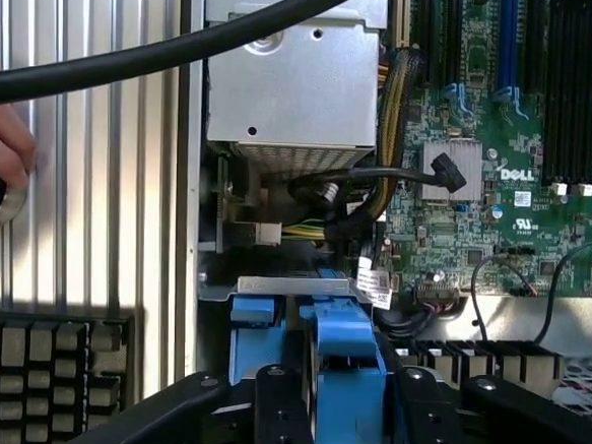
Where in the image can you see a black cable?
(185, 51)

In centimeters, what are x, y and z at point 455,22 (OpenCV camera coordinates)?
(11.7, -14.6, 29.2)

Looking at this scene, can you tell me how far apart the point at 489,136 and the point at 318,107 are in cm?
20.8

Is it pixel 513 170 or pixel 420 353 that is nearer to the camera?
pixel 420 353

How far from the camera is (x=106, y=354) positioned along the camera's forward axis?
0.29 metres

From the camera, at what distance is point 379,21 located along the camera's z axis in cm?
14.7

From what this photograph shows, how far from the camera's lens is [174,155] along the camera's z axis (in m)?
0.32

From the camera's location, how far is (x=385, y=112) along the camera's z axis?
21.5 centimetres

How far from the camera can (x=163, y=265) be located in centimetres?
31.6

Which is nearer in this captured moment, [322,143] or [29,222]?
[322,143]

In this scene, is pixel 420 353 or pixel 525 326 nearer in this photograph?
pixel 420 353

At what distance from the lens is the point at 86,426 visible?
28.0 centimetres

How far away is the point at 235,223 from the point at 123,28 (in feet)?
0.75

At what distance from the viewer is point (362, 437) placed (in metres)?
0.11

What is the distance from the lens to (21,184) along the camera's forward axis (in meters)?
0.30

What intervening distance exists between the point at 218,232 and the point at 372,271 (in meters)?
0.11

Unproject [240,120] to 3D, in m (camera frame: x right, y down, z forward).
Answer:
(-0.020, -0.037, 0.147)

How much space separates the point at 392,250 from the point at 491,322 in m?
0.10
